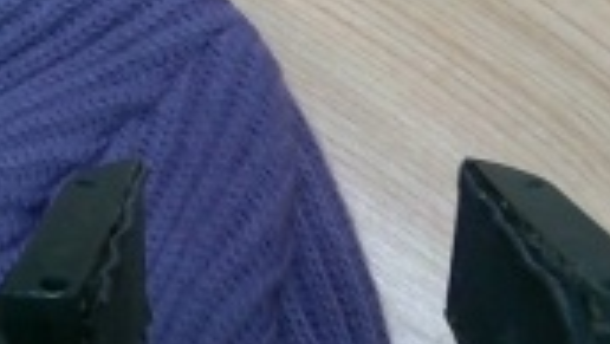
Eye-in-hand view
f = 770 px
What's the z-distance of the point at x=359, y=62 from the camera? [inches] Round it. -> 7 inches
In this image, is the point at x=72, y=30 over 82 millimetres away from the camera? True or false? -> true
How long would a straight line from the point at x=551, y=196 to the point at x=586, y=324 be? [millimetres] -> 23 millimetres
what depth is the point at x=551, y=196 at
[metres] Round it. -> 0.09 metres
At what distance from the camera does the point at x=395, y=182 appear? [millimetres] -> 168 millimetres
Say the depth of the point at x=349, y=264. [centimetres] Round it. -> 16 centimetres
